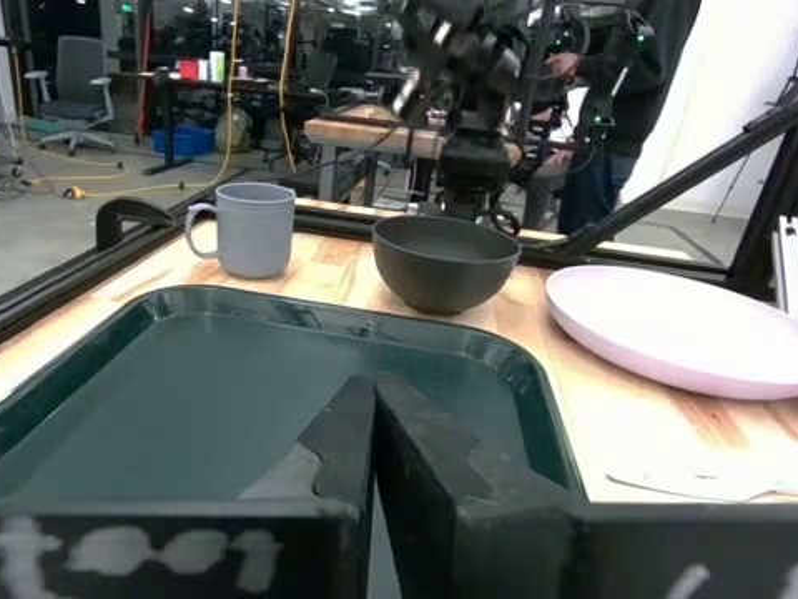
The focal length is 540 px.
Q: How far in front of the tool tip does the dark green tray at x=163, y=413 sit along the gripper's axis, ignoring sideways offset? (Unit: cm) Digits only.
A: 22.8
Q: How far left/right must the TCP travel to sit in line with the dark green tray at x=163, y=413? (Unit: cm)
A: left 12.5
